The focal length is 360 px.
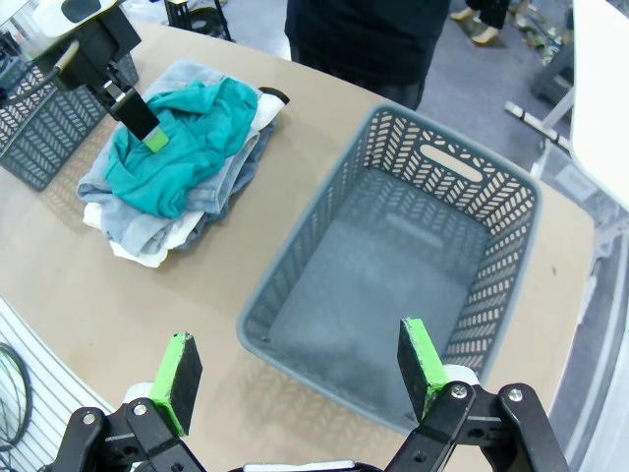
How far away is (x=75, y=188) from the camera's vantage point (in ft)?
1.566

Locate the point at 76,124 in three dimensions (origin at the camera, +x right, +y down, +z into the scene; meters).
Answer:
(-0.393, -0.197, 0.473)

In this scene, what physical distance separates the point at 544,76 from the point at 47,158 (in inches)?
92.11

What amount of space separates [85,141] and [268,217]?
1.190 feet

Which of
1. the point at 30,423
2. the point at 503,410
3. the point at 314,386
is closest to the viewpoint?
the point at 503,410

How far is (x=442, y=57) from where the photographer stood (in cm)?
180.5

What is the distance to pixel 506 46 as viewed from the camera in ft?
6.289

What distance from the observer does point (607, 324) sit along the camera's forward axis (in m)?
1.301

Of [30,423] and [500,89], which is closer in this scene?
[30,423]

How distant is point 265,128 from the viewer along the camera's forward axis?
50.2cm

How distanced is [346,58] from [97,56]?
0.532m

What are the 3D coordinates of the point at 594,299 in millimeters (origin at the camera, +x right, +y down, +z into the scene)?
(1354, 268, 1344)

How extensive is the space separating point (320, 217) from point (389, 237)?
11.8 cm

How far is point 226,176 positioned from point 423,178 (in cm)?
25.5

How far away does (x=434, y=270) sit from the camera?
0.442 m

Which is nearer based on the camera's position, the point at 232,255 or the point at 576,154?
the point at 232,255

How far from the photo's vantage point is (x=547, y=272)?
449 millimetres

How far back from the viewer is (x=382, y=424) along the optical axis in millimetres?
270

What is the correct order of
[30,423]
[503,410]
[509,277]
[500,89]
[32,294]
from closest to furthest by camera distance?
[503,410]
[509,277]
[32,294]
[30,423]
[500,89]

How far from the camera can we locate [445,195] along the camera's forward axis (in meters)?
0.461

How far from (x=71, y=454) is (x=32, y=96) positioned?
2.494 ft

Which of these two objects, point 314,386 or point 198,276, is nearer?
point 314,386

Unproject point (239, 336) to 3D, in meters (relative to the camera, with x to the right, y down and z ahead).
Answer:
(-0.064, 0.078, 0.291)
